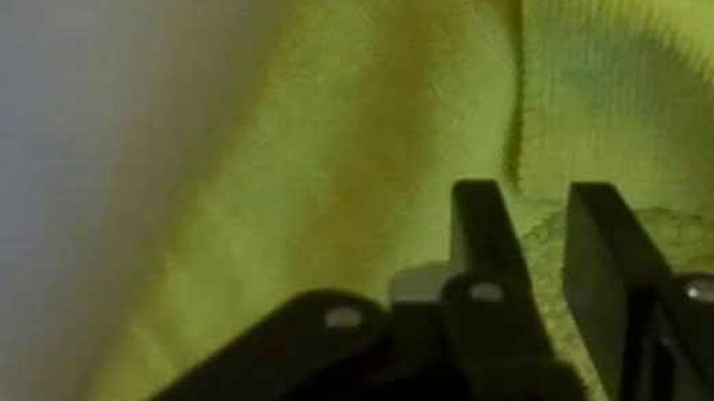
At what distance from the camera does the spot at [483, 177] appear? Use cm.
21.9 centimetres
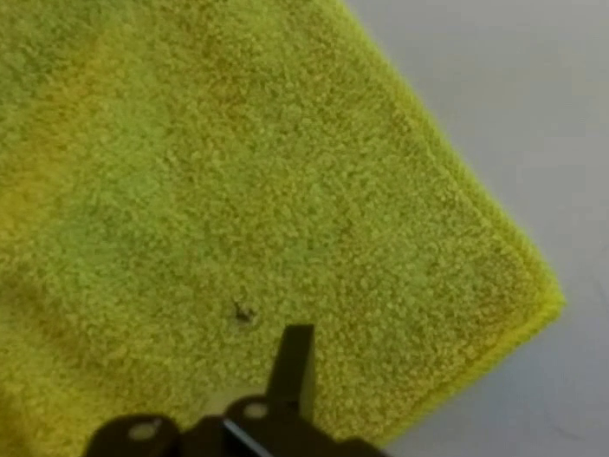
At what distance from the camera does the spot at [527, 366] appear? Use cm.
18.3 centimetres
